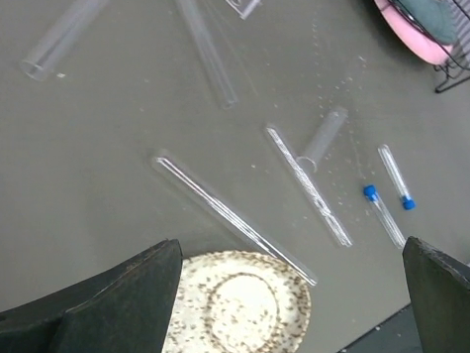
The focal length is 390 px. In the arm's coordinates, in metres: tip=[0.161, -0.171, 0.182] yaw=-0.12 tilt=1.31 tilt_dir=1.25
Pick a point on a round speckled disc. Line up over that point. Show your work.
Round speckled disc: at (239, 318)
Where the gripper would land: (152, 293)
Gap right in the picture ≈ 0.072 m
Gap up in the picture ≈ -0.014 m
Picture right, in the arm's axes = (cos(yaw), sin(yaw)) = (cos(-0.12), sin(-0.12)) = (0.993, -0.120)
Picture up, in the arm's axes = (-sin(yaw), cos(yaw)) = (0.120, 0.993)
Move = gap right × picture right + gap up × picture up = 0.072 × (0.993, -0.120) + (-0.014) × (0.120, 0.993) = (0.070, -0.023) m
Target = tip + move = (0.161, -0.171) + (0.070, -0.023) = (0.231, -0.194) m
Length of the move = √(0.070² + (-0.023)²) = 0.074 m
Lined up already (within 0.02 m)? 0.074 ≥ 0.02, so no
